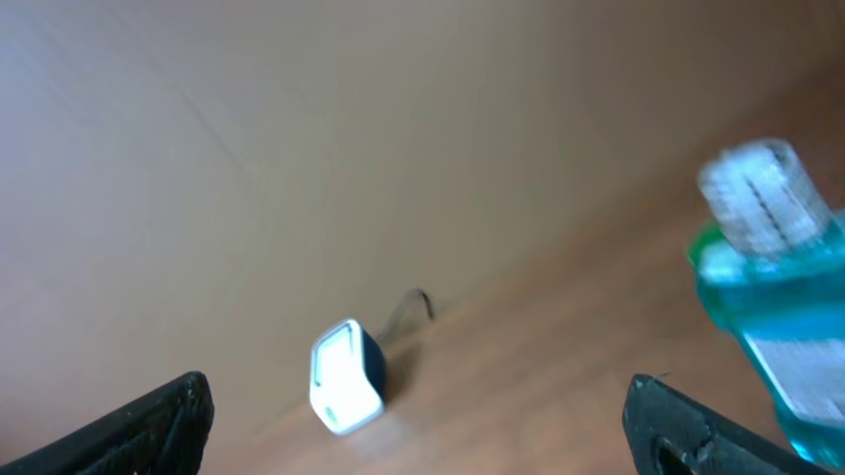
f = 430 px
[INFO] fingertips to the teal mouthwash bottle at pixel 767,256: 6.3 in
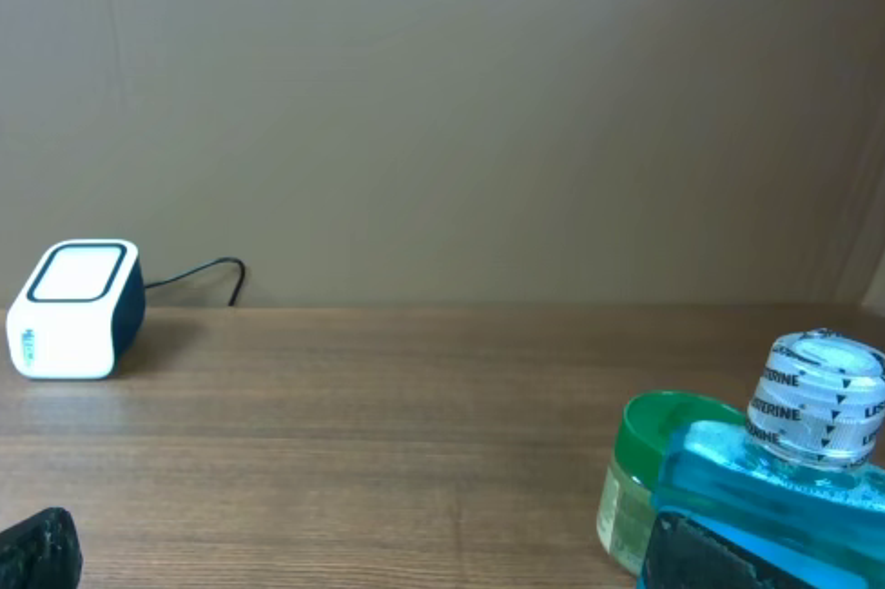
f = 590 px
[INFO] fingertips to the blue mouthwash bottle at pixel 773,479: 6.5 in
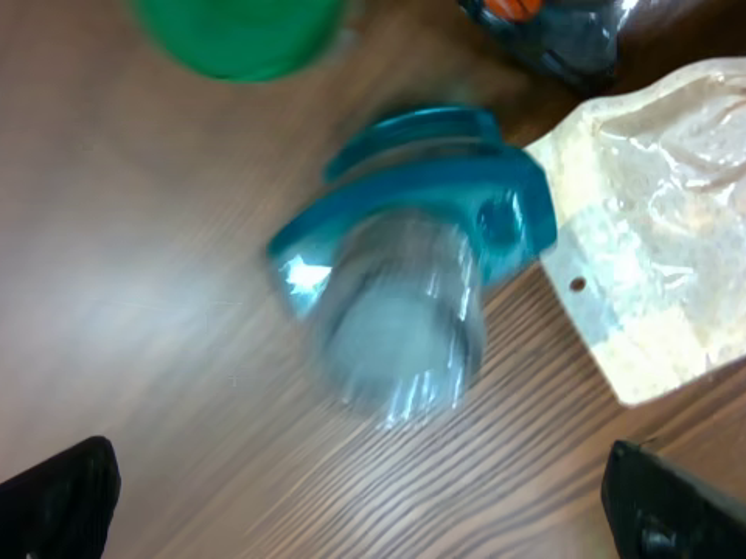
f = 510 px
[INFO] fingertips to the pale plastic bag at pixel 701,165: 7.5 in
